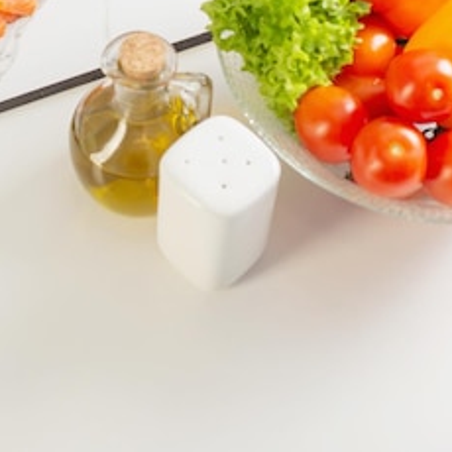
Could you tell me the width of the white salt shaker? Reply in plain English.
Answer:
The true width of the white salt shaker is 2.4 inches.
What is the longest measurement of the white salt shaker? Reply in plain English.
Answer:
Based on the photo, the length of the white salt shaker is estimated at 3.6 inches.
